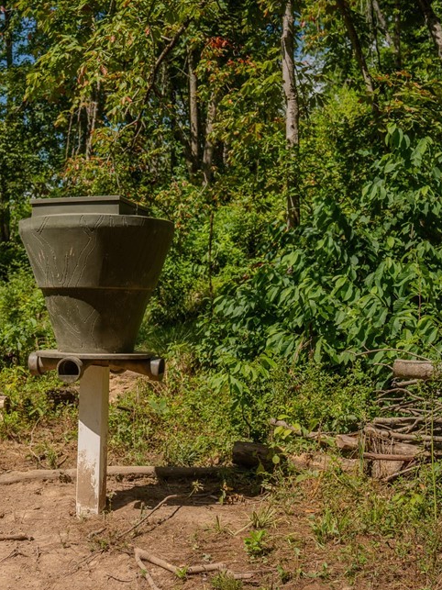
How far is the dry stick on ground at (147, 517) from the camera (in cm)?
433.6
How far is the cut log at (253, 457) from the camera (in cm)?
523.4
